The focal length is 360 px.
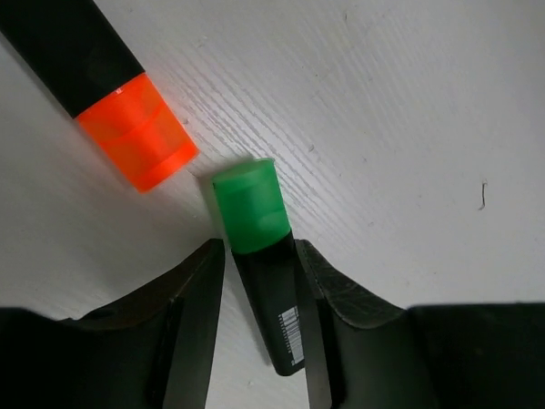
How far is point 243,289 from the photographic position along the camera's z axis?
16.2 cm

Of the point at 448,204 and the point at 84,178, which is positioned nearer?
the point at 84,178

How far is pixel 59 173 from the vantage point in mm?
121

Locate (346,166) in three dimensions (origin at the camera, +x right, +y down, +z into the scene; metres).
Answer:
(0.035, -0.018, 0.171)

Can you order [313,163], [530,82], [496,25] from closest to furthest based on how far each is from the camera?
[313,163], [496,25], [530,82]

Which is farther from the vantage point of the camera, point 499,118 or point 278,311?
point 499,118

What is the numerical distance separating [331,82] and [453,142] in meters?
0.09

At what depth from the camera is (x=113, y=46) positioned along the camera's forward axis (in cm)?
10.8

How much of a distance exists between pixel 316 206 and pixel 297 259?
1.97 inches

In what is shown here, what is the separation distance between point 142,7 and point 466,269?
229mm

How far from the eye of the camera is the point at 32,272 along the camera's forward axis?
12.5cm

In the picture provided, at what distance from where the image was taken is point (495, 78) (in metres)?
0.20

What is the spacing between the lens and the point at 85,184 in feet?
0.41

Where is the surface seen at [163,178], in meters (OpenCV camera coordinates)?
(-0.038, -0.009, 0.123)

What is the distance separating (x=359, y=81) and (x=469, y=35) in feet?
0.24

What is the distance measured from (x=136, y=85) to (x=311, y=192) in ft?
0.29

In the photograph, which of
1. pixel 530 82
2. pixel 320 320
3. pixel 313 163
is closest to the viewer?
pixel 320 320

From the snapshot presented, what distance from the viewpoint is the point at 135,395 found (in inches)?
2.37

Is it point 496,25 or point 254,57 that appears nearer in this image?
point 254,57

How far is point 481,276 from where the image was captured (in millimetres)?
238

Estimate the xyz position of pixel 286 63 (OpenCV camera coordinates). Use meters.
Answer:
(0.006, -0.058, 0.147)

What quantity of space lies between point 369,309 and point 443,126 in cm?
15.2

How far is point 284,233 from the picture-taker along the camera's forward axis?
0.14m
